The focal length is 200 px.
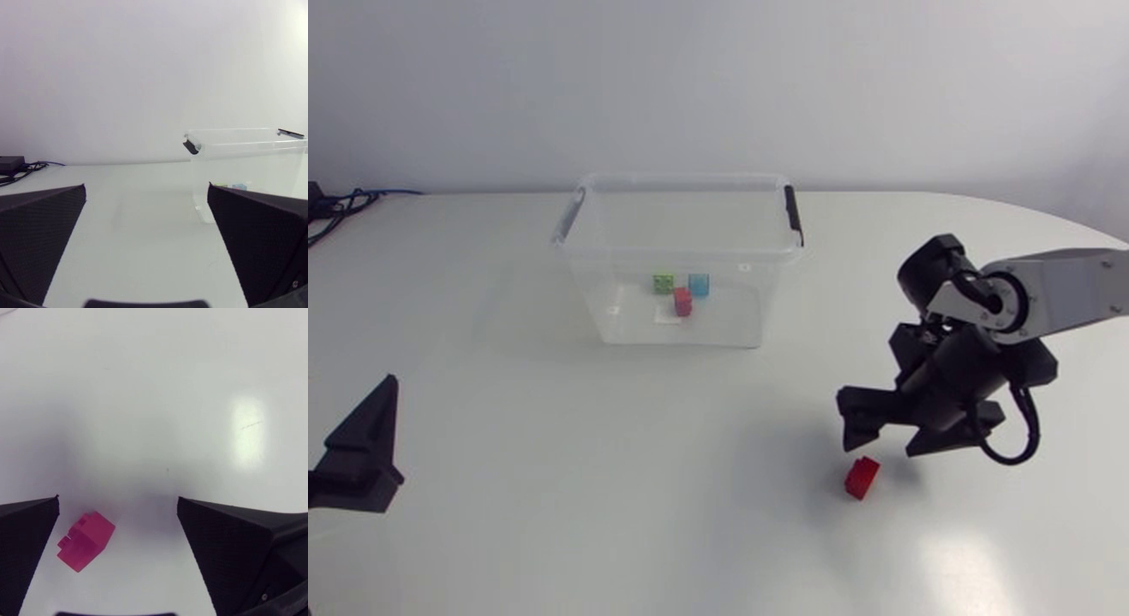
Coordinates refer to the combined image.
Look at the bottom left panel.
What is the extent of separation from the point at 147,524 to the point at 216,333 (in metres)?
0.149

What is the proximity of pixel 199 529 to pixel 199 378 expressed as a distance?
0.095m

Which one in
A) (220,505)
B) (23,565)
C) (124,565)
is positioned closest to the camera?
(23,565)

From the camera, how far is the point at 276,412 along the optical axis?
0.405 ft

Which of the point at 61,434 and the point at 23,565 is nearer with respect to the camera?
the point at 23,565

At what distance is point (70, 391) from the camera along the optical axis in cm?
12.4

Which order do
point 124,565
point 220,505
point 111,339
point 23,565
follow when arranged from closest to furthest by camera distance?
point 23,565 → point 220,505 → point 111,339 → point 124,565

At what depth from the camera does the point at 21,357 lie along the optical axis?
12.0 centimetres

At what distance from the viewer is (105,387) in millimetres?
124

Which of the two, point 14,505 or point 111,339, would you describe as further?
point 111,339

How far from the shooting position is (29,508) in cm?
6.5

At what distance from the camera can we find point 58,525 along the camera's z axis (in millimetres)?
138

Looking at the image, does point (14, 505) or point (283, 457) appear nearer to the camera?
point (14, 505)

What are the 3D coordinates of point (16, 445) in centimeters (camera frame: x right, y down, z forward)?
(-11.1, -1.3, 13.0)

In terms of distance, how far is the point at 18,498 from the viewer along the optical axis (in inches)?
5.38

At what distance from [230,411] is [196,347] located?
0.166 ft

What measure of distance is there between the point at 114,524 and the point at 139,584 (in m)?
0.063

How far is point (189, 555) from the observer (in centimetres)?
13.9

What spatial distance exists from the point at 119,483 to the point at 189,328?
12.5cm

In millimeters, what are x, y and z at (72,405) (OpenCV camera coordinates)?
(-57, -41, 125)

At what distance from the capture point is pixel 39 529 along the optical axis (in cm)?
7.4

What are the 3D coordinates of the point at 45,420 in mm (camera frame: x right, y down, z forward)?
(-80, -31, 127)

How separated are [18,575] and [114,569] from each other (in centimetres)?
10.2
